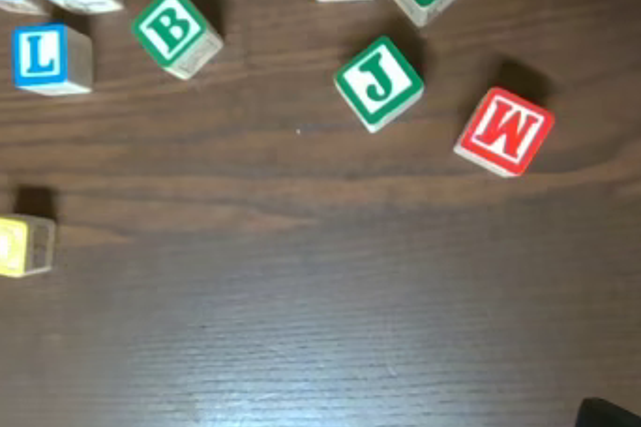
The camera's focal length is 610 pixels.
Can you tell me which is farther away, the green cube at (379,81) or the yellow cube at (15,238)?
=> the yellow cube
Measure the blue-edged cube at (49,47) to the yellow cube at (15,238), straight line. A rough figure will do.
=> 10 cm
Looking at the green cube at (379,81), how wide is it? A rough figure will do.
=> 3 cm
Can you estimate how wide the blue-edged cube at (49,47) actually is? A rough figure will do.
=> 4 cm
